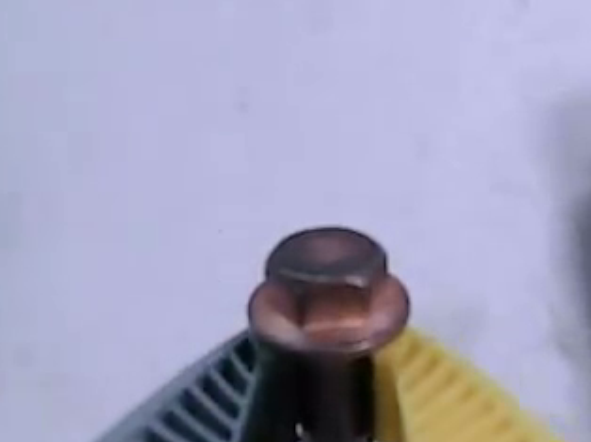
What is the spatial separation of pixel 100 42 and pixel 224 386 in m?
0.20

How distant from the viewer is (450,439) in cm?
10.1

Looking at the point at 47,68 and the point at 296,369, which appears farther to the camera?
the point at 47,68

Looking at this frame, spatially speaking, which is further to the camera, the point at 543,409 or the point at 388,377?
the point at 543,409

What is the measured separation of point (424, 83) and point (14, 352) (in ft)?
0.51

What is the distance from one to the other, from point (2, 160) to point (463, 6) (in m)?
0.16

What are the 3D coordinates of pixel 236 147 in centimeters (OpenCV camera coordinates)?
(-1.9, -2.4, 28.1)

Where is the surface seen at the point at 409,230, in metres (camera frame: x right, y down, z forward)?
(0.038, 0.003, 0.280)

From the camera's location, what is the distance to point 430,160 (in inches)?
11.19

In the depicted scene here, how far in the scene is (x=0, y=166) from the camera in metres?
0.28

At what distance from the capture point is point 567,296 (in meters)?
0.28

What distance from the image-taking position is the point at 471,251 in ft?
0.92

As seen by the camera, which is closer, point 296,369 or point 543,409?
point 296,369

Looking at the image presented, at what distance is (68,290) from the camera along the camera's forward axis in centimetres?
27.0

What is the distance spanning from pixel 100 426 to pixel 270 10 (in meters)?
0.14

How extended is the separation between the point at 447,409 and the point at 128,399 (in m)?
0.18

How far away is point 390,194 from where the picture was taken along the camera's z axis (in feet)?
0.92

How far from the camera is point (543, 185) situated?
28.6 cm

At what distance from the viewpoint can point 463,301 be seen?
0.911 ft

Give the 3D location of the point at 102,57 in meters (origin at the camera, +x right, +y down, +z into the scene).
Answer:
(-0.063, -0.054, 0.282)

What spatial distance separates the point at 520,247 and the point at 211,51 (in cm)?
12.3
